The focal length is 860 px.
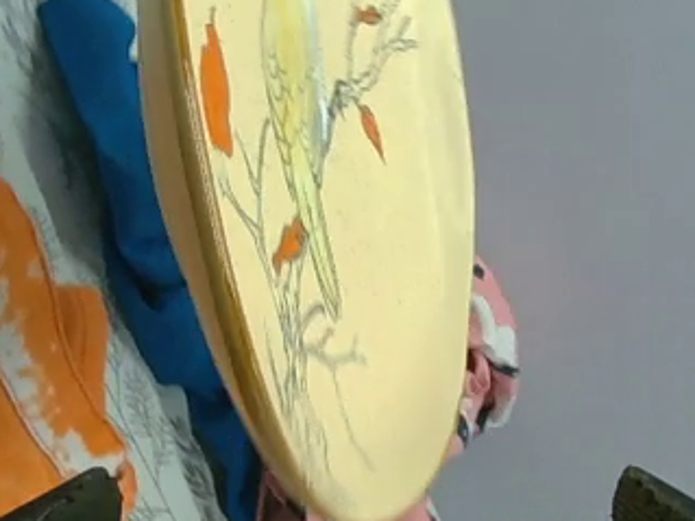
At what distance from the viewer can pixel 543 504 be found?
2.229 feet

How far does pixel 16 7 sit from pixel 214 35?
0.948 feet

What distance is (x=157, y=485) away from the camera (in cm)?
41.3

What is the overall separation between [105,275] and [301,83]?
232 mm

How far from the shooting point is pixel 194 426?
0.45m

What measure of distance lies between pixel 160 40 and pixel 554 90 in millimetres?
512

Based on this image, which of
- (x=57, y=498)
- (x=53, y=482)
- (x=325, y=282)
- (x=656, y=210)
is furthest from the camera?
(x=656, y=210)

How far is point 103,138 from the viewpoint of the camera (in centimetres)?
39.0

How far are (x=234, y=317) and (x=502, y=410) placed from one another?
0.48 m

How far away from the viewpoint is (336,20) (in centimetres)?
25.1

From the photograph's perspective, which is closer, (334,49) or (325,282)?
(325,282)

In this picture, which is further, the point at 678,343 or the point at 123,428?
the point at 678,343

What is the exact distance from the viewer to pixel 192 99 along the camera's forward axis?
159mm

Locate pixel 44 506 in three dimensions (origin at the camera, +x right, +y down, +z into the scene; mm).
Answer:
(-43, 35, 118)

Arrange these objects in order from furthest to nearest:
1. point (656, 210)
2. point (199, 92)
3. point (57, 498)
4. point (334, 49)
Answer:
1. point (656, 210)
2. point (334, 49)
3. point (199, 92)
4. point (57, 498)

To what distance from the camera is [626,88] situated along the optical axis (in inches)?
24.10

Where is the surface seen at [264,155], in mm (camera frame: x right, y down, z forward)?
(-18, -23, 195)

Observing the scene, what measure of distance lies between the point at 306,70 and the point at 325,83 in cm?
1.2

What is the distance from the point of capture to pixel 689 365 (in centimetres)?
62.4

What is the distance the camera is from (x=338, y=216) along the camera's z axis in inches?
9.24

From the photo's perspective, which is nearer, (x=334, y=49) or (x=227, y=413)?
(x=334, y=49)

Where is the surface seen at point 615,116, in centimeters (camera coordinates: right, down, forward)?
(19.0, -10.0, 61.7)

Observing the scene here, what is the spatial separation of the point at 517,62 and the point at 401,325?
42.7 centimetres
